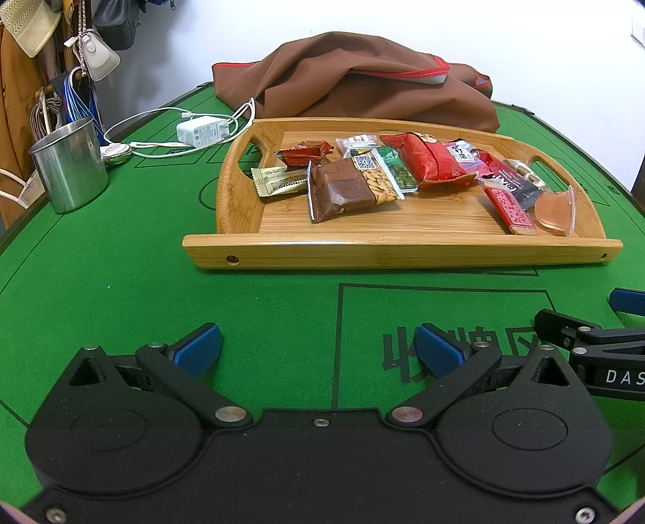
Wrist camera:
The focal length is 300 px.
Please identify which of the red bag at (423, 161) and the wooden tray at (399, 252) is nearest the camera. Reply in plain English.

That's the wooden tray.

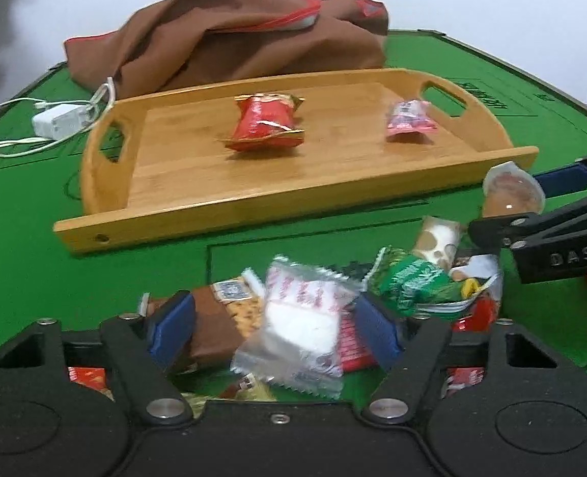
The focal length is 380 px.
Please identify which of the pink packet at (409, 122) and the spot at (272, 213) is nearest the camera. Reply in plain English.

That's the spot at (272, 213).

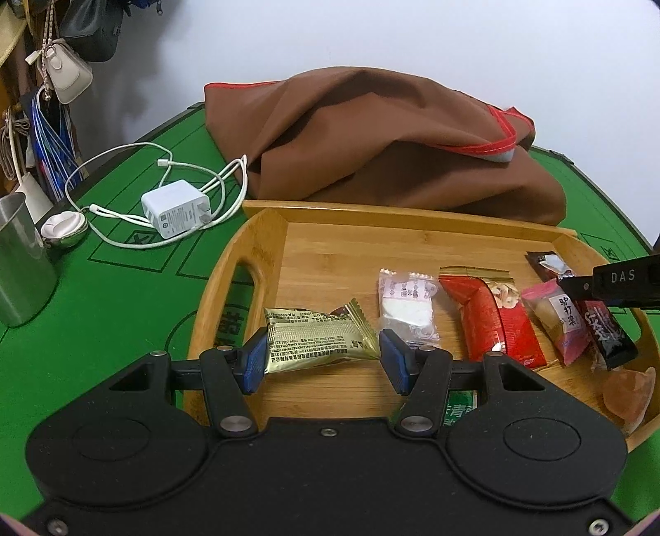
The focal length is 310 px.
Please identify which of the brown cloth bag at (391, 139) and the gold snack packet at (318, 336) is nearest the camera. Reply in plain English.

That's the gold snack packet.

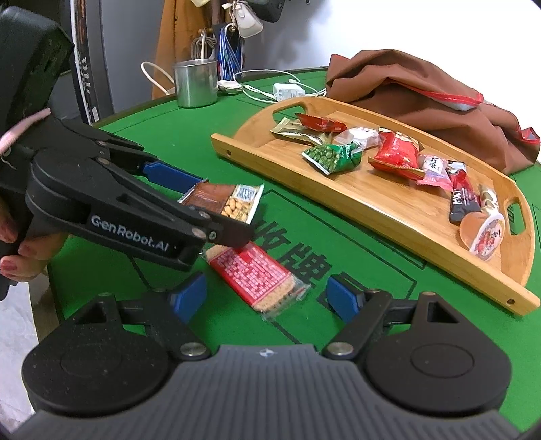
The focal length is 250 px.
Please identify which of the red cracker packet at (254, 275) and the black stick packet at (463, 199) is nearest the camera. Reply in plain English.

That's the red cracker packet.

